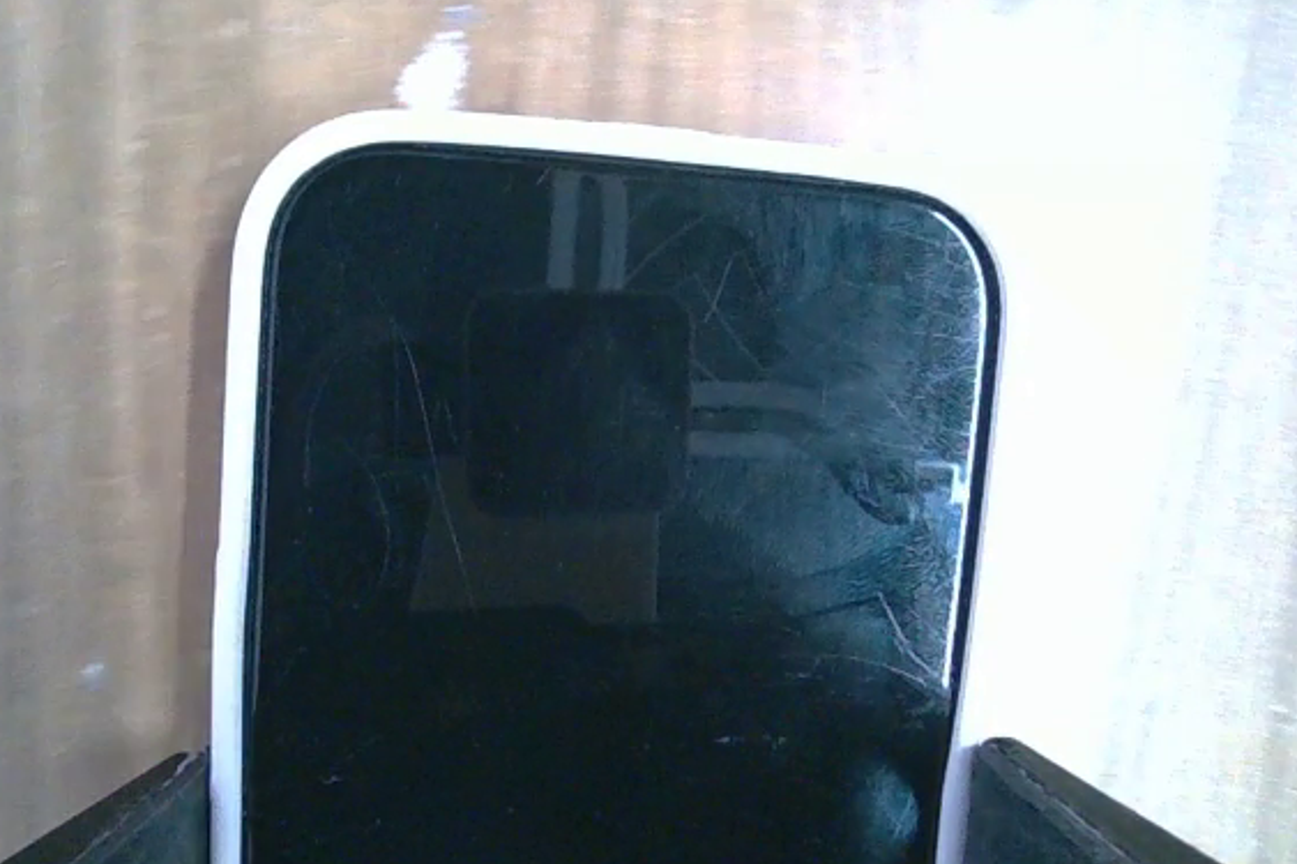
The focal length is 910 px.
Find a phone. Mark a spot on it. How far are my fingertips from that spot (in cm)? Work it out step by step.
Where the fingertips would meet: pixel (595, 803), depth ≈ 9.5 cm
Phone: pixel (609, 411), depth ≈ 8.7 cm
Forward = object depth - fingertip depth = 8.7 - 9.5 = -0.8 cm
Right of the fingertips ≈ 0.1 cm
Down from the fingertips ≈ -4.1 cm
Distance = √(forward² + right² + down²) = √((-0.8)² + 0.1² + (-4.1)²) = 4.2 cm
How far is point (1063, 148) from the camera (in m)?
0.098
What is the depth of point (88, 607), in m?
0.095
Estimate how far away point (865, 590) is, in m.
0.092
